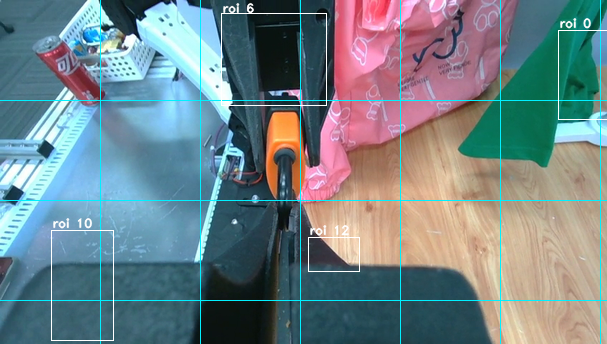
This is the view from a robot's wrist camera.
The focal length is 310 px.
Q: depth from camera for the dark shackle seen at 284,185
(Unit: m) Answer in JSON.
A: {"value_m": 0.140}
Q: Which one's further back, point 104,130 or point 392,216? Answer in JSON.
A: {"value": "point 104,130"}
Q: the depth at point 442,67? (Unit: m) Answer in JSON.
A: {"value_m": 0.559}
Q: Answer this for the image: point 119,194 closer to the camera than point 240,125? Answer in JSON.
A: {"value": false}
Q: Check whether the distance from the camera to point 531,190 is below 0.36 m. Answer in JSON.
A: {"value": false}
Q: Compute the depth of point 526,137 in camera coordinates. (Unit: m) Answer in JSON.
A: {"value_m": 0.377}
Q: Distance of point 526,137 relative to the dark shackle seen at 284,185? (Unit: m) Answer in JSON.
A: {"value_m": 0.374}
